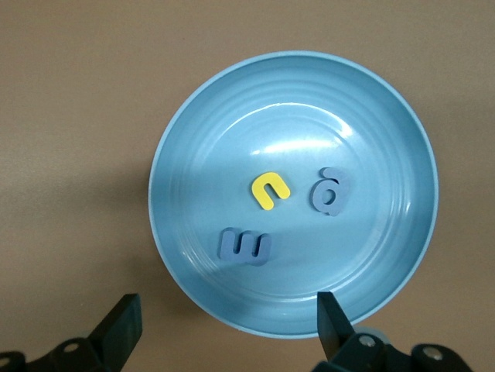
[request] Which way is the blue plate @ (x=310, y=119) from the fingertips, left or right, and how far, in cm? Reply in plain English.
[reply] The lateral move that lines the hand up with the blue plate @ (x=310, y=119) is 6 cm right.
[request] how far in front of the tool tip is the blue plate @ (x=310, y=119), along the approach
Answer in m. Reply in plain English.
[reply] The fingertips would draw even with the blue plate @ (x=310, y=119) after a forward move of 0.06 m.
